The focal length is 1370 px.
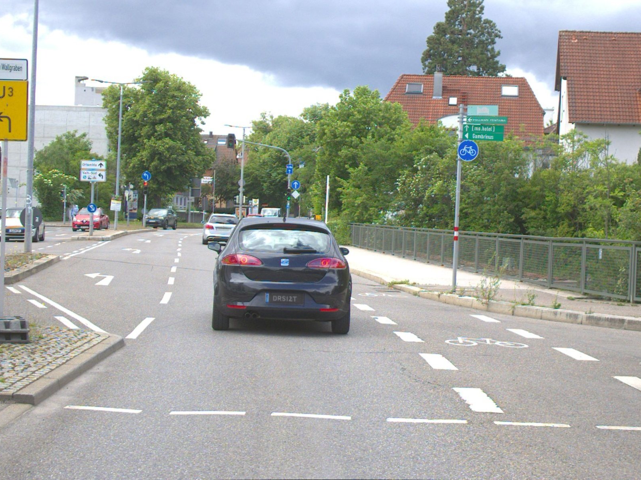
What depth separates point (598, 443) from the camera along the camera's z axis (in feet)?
30.9

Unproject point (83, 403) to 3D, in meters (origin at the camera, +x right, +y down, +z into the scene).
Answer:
(-1.81, 1.24, 10.46)

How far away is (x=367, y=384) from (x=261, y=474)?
14.5 ft

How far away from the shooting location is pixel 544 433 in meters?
9.87

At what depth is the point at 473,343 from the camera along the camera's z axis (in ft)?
55.4

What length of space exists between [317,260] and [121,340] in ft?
9.00

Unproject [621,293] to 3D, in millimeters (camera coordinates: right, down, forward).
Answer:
(5906, 1039, 26892)

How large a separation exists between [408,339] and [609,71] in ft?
181

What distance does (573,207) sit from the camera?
188 feet

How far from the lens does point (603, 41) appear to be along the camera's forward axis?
7183cm

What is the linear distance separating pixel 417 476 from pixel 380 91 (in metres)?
63.7

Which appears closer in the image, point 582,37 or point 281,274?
point 281,274

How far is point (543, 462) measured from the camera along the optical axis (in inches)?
340

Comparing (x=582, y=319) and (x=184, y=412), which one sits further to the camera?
(x=582, y=319)

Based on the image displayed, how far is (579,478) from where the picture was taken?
811 cm

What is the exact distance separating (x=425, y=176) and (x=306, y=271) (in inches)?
1866

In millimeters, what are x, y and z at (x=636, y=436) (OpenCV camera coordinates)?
(2265, 1401, 9854)

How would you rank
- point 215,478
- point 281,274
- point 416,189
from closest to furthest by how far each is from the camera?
1. point 215,478
2. point 281,274
3. point 416,189

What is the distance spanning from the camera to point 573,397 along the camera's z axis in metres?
11.9

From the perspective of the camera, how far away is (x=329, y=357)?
569 inches

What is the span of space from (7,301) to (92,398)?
9988mm

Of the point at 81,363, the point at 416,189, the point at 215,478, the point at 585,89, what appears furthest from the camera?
the point at 585,89

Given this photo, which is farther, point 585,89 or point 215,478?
point 585,89
